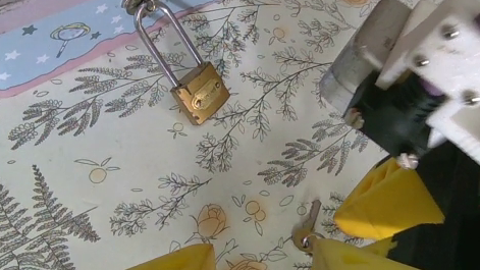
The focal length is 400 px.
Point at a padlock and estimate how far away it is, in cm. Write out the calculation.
Pixel: (200, 94)
Opposite edges: (141, 4), (214, 113)
Size in the image = √((214 − 141)² + (113 − 4)²) = 131 px
Physical size ≈ 7.2 cm
Distance = focal length × physical size / size in the image = 400 × 7.2 / 131 = 22.0 cm
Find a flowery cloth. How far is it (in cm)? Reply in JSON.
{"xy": [64, 183], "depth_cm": 20.0}
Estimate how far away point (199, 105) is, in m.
0.228
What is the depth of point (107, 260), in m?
0.194
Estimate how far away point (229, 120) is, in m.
0.249
